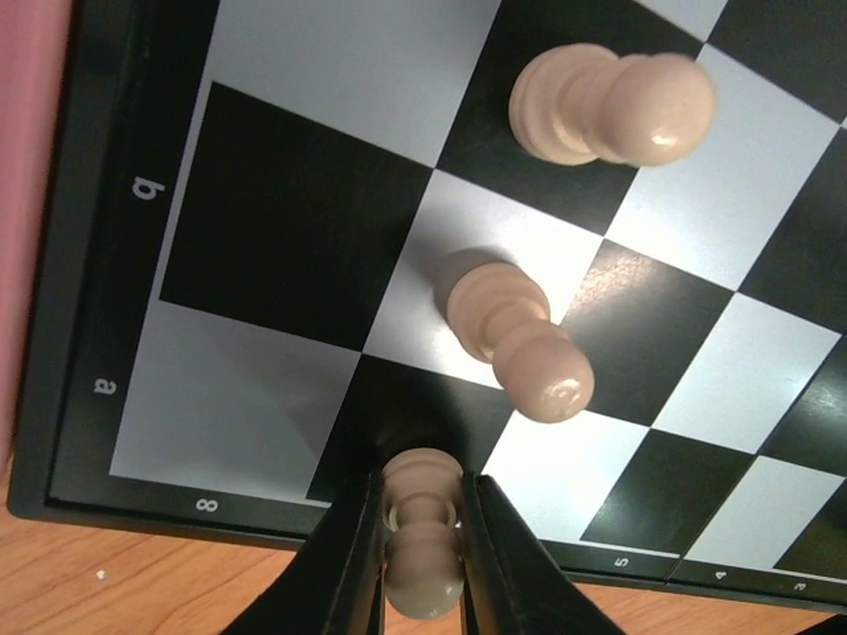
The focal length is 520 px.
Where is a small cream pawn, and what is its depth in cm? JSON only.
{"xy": [425, 574], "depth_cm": 7.7}
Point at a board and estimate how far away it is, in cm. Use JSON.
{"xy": [354, 171], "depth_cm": 7.3}
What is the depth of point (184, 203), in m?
0.070
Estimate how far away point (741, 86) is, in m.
0.080
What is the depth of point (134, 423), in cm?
8.2
